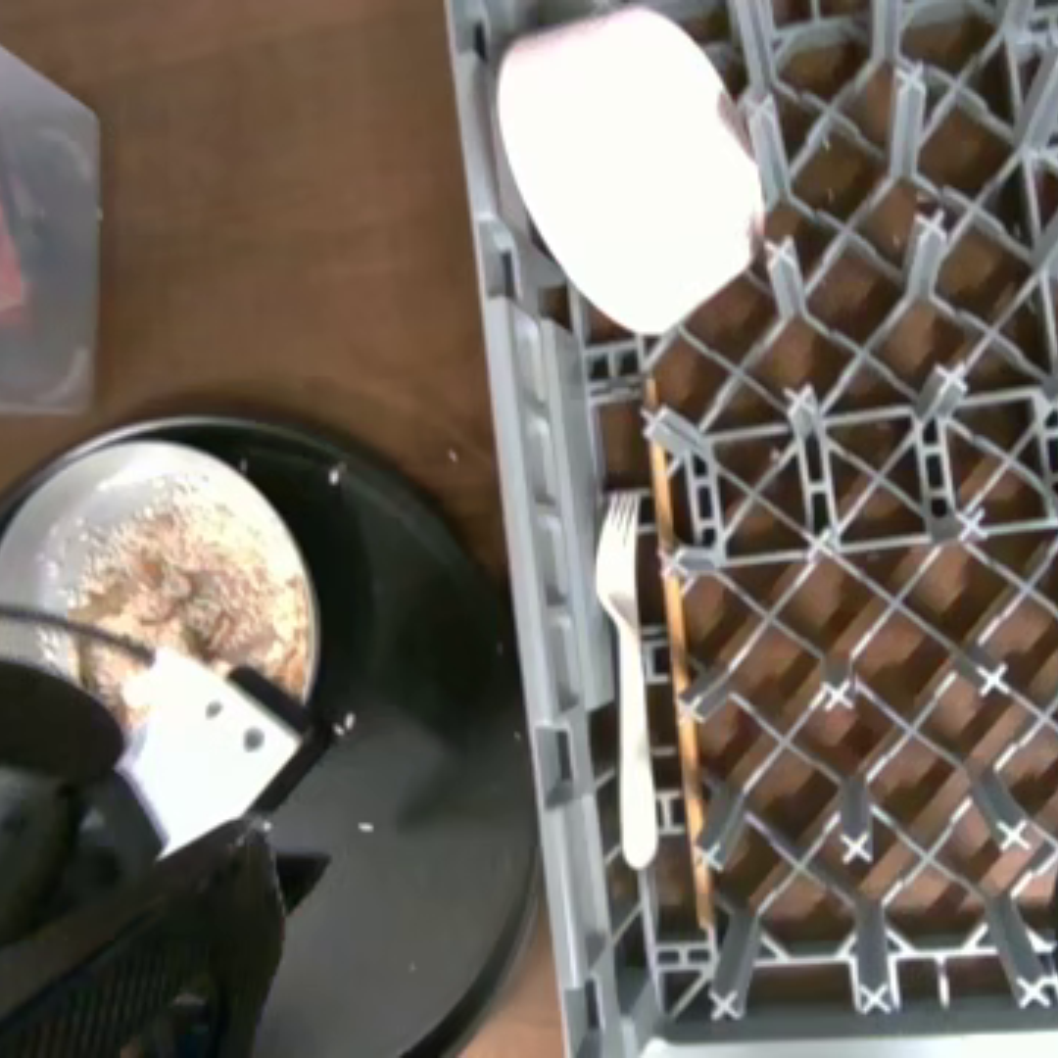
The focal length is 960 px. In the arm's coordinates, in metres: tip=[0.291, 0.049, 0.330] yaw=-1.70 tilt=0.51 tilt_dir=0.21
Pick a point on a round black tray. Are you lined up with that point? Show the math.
Round black tray: pixel (415, 797)
Going straight down, the gripper lands at: (809, 647)
Error right in the image ~ -0.187 m
Error up in the image ~ -0.077 m
Image right, in the arm's axes = (cos(yaw), sin(yaw)) = (cos(-1.70), sin(-1.70)) = (-0.129, -0.992)
Image up, in the arm's axes = (-sin(yaw), cos(yaw)) = (0.992, -0.129)
Move = error right * image right + error up * image up = -0.187 * (-0.129, -0.992) + (-0.077) * (0.992, -0.129) = (-0.052, 0.195) m
New position = tip + move = (0.291, 0.049) + (-0.052, 0.195) = (0.239, 0.244) m
Length of the move = sqrt((-0.052)**2 + 0.195**2) = 0.202 m
Lined up (within 0.02 m)? 0.202 >= 0.02, so no
